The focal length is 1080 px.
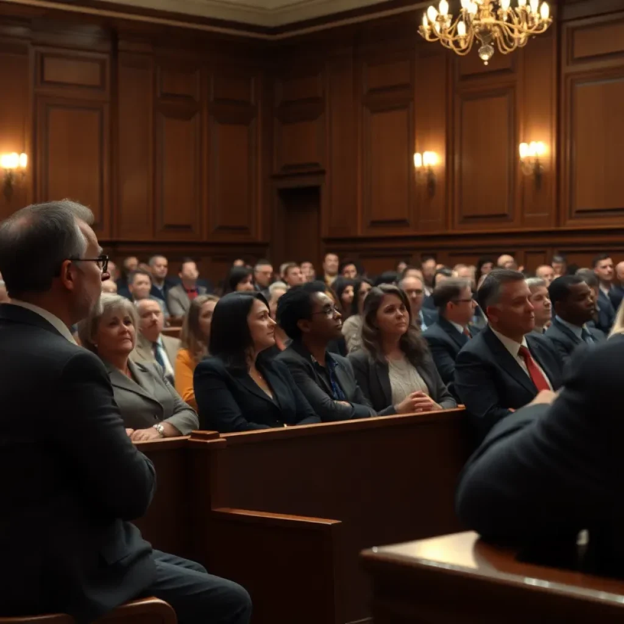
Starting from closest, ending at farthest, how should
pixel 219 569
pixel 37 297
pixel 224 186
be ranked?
1. pixel 37 297
2. pixel 219 569
3. pixel 224 186

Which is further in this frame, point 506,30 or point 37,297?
point 506,30

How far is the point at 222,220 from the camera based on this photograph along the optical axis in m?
16.2

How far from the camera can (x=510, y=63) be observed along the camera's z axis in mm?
13656

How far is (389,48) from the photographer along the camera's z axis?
1496cm

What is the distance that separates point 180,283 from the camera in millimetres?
13547

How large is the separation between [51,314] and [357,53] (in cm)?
1332

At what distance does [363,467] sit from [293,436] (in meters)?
0.43

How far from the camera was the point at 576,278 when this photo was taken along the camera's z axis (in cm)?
670

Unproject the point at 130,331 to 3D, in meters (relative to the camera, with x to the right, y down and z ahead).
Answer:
(-0.79, 0.09, 4.73)

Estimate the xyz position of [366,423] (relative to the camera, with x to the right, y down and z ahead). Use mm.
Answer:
(218, 447, 4324)

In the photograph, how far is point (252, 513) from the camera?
3.58 metres

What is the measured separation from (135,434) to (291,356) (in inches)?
43.3

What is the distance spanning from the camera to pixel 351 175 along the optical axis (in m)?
15.6

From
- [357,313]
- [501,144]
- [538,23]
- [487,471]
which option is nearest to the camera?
[487,471]

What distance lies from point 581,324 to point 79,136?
1000 cm

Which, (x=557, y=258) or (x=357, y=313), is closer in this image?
(x=357, y=313)

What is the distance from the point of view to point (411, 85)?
48.4 ft

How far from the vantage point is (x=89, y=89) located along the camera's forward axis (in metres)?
14.9

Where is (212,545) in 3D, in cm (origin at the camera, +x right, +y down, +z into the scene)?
(-33, 78, 364)

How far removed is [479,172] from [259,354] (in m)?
9.70

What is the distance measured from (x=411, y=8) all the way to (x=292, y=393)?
1040cm

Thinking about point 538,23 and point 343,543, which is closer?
point 343,543
